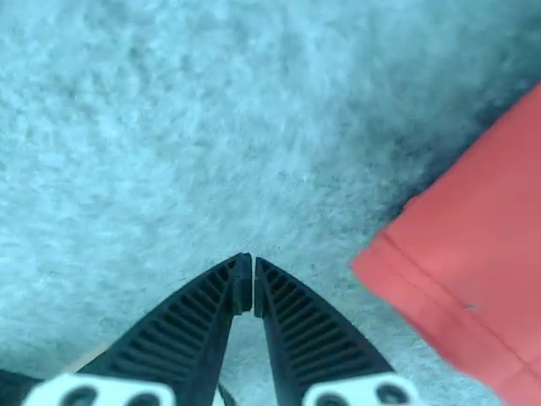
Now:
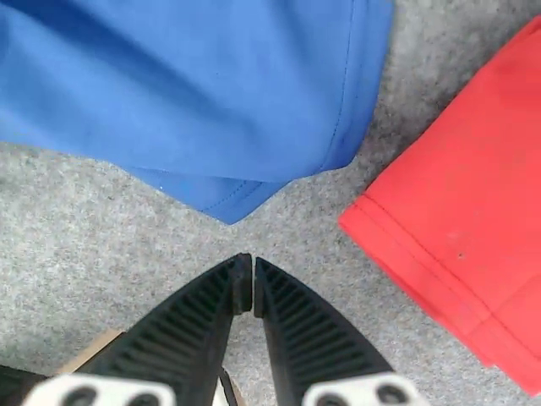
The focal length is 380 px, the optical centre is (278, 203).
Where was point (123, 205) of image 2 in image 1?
[107, 222]
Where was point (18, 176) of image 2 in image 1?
out of view
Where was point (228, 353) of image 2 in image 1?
[228, 370]
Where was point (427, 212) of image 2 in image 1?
[457, 261]
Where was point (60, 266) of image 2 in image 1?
[45, 281]
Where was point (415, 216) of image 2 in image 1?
[442, 265]
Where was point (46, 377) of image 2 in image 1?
[44, 380]
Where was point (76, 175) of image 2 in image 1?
[52, 190]
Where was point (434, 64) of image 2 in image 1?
[478, 68]
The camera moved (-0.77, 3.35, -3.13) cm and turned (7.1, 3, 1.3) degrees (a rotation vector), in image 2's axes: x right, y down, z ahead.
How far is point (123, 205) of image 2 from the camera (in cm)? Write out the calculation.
In image 1: (107, 222)
Lens distortion: small
Corrected for the turn = (107, 222) rotated by (-7.1, -3, -1.3) degrees = (81, 275)
Shift in y = 275 − 205 = 70 px
Pixels from centre = 275 − 203 = 72 px
Depth = (focal length × move down − pixels from centre × move ahead) ÷ shift = (380 × 3.35 − 72 × (-3.13)) ÷ 70 = (1273 − (-225.36)) ÷ 70 = 1498.36 ÷ 70 = 21.4 cm
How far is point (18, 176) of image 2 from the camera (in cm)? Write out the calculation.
In image 1: out of view, so can't triangulate
Estimated depth ≈ 20.6 cm
